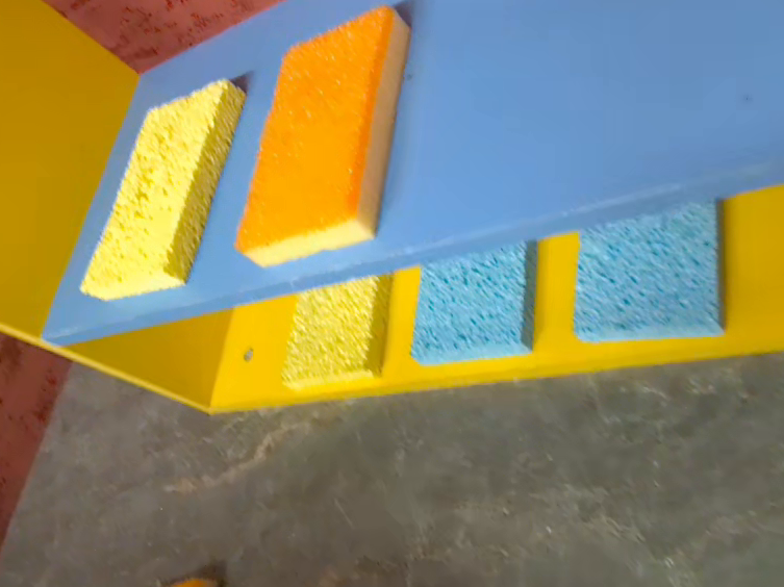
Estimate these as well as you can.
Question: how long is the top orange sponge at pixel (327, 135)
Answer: Probably 11.7 cm.

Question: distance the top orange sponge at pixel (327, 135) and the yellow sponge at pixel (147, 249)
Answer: I'd say 13.2 cm.

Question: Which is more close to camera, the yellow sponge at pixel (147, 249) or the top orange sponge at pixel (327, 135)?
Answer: That would be the top orange sponge.

